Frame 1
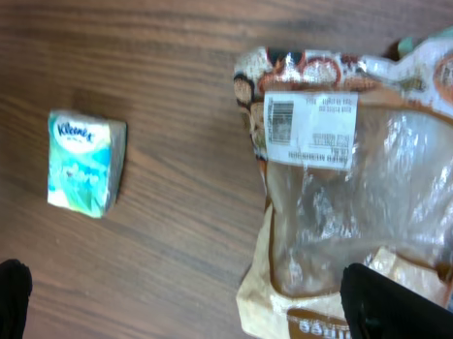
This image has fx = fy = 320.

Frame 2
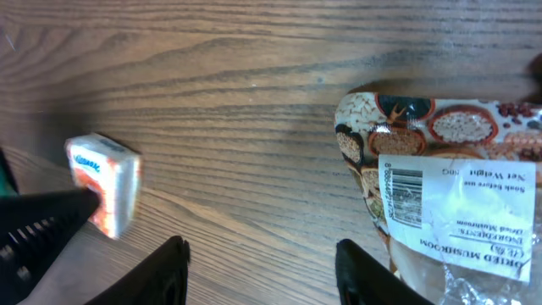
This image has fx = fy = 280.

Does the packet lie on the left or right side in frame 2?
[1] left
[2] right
1

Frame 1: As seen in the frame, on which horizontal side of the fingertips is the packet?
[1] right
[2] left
2

